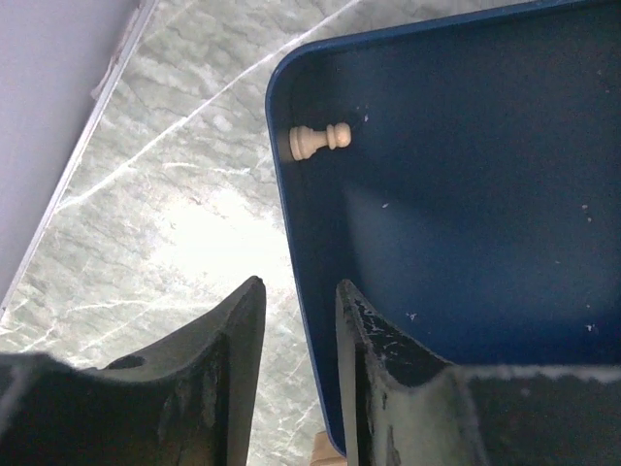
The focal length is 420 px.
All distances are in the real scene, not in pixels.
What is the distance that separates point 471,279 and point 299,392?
0.123 meters

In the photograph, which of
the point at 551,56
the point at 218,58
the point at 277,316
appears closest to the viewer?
the point at 551,56

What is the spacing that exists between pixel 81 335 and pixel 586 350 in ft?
0.971

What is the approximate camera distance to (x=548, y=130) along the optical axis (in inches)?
7.48

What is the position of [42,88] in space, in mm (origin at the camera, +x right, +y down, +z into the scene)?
(-128, -69, 201)

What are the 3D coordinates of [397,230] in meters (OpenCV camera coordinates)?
(0.045, -0.001, 0.214)

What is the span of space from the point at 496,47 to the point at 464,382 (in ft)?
0.622

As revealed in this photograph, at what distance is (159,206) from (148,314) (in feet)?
0.226

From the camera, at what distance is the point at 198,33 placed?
20.1cm

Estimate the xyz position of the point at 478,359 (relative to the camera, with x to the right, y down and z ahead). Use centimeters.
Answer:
(9.3, 7.0, 22.8)

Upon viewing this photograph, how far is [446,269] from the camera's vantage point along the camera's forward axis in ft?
0.711

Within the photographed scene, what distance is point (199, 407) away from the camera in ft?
0.215

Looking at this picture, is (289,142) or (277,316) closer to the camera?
(289,142)

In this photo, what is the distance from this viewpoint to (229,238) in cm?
23.1

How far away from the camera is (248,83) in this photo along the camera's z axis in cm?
20.5

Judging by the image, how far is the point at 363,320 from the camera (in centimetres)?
10.1

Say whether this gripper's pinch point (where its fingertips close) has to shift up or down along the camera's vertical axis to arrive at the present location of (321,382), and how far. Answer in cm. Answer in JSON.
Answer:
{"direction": "down", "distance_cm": 5.5}

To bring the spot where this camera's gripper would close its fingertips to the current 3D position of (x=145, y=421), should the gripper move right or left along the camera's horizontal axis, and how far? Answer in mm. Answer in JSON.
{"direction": "left", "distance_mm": 17}

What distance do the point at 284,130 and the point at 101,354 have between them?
0.192 metres

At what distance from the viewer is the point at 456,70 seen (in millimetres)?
188

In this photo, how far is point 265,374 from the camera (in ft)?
0.836

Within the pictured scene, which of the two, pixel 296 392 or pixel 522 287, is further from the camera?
pixel 296 392

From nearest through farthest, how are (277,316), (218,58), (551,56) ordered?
(551,56) → (218,58) → (277,316)

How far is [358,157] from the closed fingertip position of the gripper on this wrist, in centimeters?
8.3

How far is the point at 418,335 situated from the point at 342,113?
12.5cm

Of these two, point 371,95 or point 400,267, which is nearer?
point 371,95

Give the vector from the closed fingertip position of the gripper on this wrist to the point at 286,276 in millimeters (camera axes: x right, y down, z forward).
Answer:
(-9, 6, 84)
